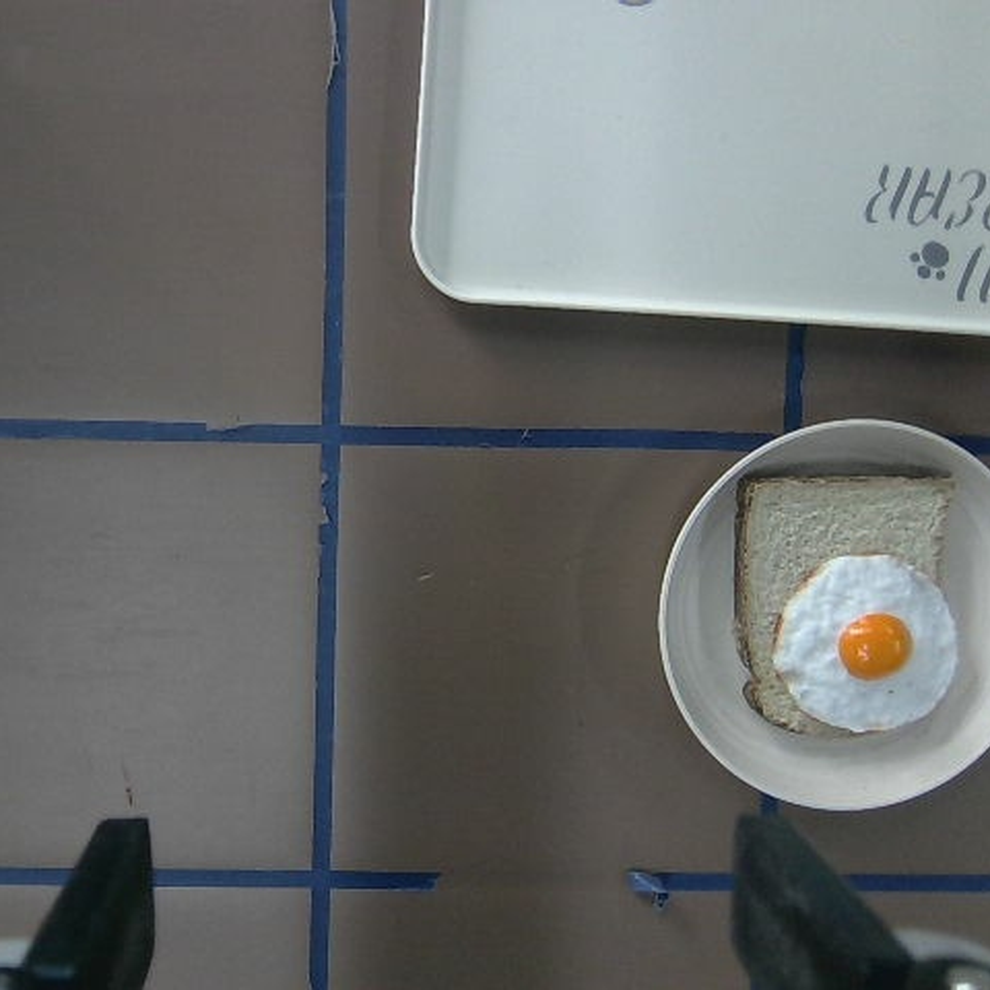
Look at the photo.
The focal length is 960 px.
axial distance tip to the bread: 12.7 inches
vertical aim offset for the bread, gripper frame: up by 0.3 inches
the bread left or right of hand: right
